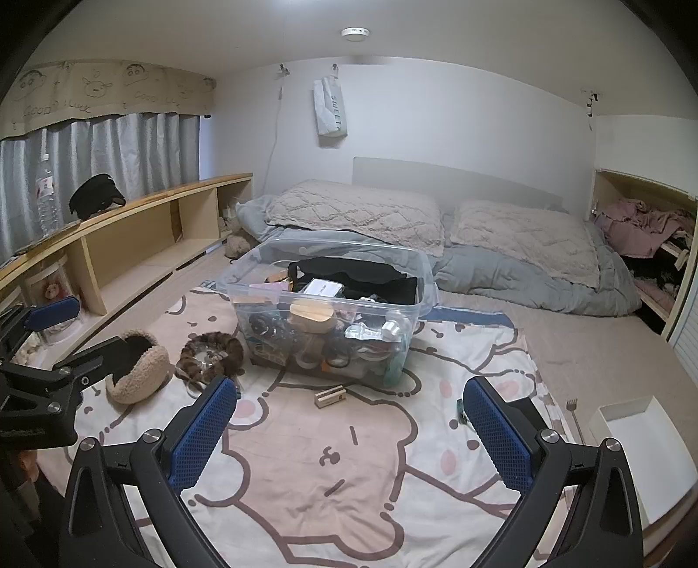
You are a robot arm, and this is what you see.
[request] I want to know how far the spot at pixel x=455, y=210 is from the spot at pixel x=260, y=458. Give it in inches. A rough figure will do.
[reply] About 47 inches.
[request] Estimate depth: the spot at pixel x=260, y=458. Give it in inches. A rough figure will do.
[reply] About 13 inches.
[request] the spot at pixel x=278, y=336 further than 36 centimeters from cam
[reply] Yes.
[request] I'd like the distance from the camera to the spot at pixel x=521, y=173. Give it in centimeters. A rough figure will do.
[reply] About 107 centimeters.
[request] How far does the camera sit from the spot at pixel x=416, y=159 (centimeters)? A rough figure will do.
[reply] About 116 centimeters.
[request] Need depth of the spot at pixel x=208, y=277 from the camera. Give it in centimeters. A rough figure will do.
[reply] About 85 centimeters.
